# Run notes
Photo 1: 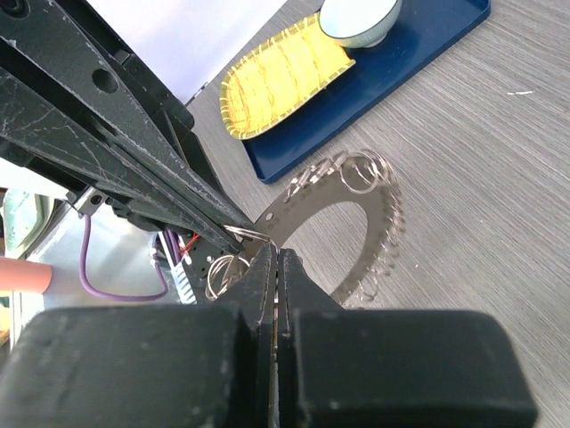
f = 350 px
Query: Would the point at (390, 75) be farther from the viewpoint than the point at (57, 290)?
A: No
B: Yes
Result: A
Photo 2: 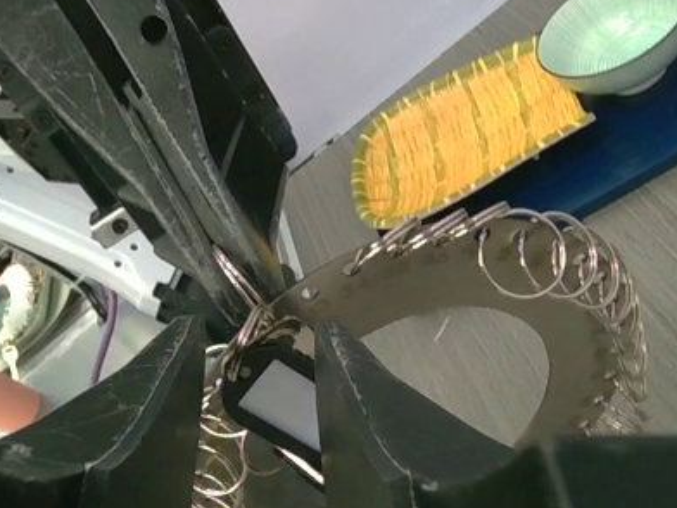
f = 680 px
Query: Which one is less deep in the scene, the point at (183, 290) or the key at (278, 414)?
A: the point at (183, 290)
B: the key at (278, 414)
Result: B
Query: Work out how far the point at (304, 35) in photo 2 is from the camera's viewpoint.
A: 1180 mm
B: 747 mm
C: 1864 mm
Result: B
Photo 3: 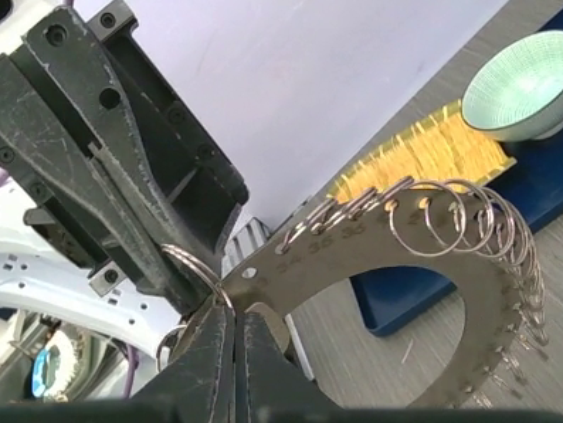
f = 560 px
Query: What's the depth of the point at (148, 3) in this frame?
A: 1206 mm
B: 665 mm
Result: B
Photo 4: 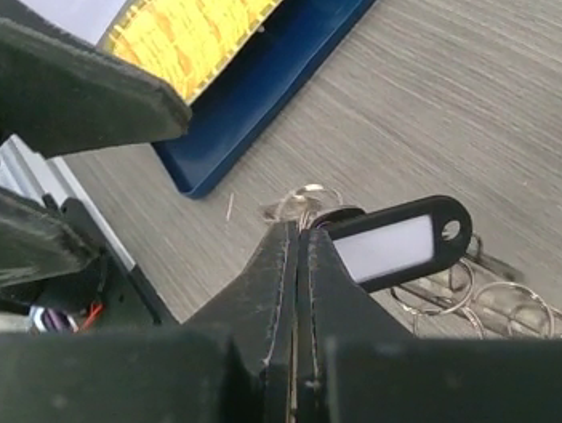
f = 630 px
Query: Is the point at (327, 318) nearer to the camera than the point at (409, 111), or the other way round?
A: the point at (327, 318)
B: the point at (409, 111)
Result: A
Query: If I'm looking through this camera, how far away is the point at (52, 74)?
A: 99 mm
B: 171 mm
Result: B
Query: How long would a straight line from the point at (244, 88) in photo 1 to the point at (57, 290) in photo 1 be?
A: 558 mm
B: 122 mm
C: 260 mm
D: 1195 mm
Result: A
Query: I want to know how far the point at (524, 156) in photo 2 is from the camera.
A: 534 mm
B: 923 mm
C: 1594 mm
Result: A
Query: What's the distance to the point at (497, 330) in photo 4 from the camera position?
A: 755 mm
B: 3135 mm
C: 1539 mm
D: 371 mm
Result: D
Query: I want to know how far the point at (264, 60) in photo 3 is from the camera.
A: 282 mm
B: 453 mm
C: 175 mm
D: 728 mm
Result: D
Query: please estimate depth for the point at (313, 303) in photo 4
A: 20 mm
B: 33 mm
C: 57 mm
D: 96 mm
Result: D
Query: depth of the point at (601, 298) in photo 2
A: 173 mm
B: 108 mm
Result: A
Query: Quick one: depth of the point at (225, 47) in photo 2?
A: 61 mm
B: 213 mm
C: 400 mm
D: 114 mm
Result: B
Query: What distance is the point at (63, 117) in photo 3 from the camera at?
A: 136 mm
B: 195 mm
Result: B
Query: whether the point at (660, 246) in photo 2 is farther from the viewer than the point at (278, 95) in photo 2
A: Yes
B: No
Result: B
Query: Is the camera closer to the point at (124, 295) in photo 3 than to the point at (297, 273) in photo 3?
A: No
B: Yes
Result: A
